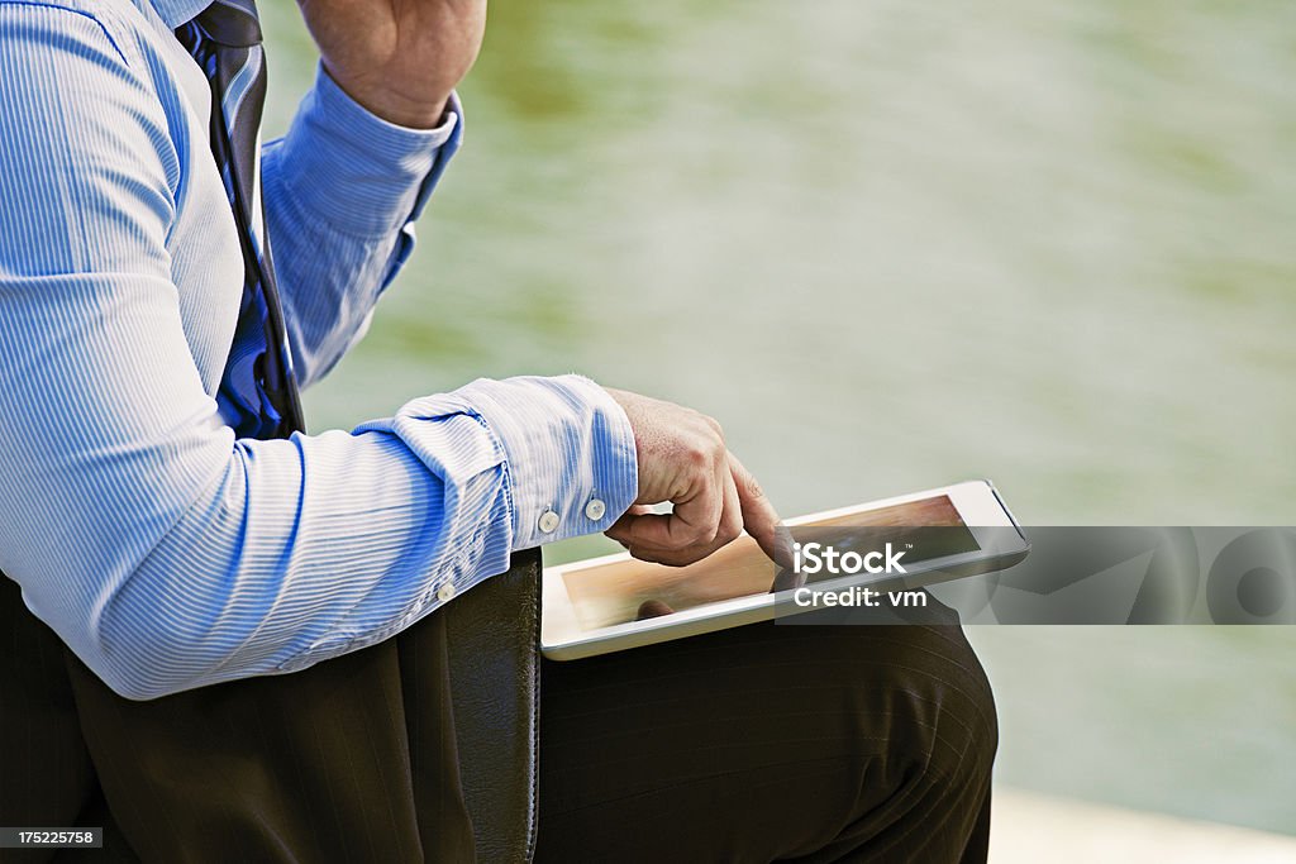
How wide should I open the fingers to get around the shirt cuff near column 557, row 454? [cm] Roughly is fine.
8
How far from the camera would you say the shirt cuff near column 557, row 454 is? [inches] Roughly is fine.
37
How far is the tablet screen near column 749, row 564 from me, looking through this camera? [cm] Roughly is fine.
109
